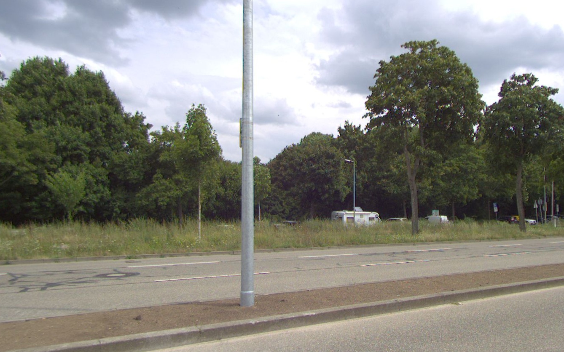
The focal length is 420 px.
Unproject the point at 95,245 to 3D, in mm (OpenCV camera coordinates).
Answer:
(-7182, 2579, 15966)

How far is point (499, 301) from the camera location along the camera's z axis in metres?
6.60

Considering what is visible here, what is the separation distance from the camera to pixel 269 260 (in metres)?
13.4

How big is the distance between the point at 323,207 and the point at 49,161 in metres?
32.1

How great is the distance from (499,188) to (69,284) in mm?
66686

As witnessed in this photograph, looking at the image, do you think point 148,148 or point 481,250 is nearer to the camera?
point 481,250

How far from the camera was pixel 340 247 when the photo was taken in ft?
61.8

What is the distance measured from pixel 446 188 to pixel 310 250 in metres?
44.6

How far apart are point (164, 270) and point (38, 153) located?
25.3 metres

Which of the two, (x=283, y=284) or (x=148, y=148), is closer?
(x=283, y=284)

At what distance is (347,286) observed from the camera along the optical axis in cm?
708

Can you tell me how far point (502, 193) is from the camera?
2822 inches

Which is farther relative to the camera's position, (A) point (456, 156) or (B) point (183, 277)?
(A) point (456, 156)

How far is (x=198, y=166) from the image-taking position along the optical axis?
18863mm

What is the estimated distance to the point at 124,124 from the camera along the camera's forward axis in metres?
41.0

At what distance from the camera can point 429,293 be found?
6.46 meters

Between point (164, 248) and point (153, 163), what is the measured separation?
80.8ft

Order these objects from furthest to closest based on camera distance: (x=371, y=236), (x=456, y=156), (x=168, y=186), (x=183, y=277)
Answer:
(x=456, y=156) > (x=168, y=186) > (x=371, y=236) > (x=183, y=277)

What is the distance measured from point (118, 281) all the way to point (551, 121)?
3024cm

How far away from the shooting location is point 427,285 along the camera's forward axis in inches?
290

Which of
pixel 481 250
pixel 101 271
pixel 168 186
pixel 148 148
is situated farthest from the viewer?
pixel 148 148

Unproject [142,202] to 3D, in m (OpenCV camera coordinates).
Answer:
(-11.83, 2.18, 35.39)

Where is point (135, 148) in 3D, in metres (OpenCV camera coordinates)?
(-13.16, -2.35, 37.78)
